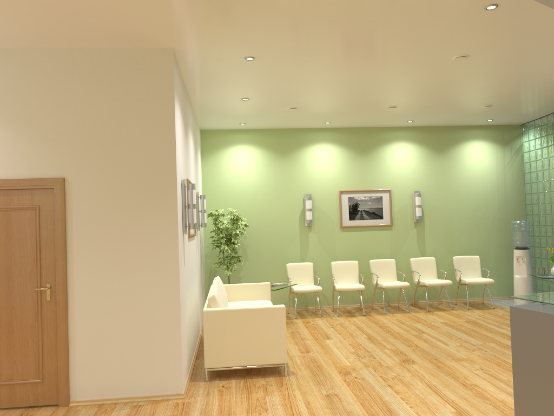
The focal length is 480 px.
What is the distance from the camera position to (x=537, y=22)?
4.32 m

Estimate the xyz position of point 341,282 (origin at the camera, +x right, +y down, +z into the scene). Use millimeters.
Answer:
(1158, 1332, 8594)

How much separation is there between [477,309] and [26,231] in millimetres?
7127

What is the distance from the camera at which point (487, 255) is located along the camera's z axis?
361 inches

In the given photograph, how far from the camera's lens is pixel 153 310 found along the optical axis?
4547 mm

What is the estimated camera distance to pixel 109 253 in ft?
14.8

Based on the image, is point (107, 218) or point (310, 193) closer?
point (107, 218)

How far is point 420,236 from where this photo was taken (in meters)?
9.04

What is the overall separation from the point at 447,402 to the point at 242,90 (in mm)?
4260

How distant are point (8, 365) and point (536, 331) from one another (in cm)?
436

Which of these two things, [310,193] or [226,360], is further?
[310,193]

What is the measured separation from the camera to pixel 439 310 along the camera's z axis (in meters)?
8.33

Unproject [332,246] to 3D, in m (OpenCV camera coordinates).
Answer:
(1.04, 0.72, 8.89)

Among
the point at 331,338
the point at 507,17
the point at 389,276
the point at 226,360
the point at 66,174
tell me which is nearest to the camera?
the point at 507,17

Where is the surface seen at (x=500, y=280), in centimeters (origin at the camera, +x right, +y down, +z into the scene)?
(427, 138, 917)

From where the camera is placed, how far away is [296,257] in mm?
8813

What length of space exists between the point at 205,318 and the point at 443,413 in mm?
2429

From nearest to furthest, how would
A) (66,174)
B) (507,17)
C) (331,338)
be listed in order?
(507,17) < (66,174) < (331,338)

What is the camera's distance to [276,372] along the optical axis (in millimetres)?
5213

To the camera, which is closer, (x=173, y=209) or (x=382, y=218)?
(x=173, y=209)

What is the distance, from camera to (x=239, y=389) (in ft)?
15.6

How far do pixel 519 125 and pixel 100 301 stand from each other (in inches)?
329

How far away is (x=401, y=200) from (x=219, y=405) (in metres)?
5.83
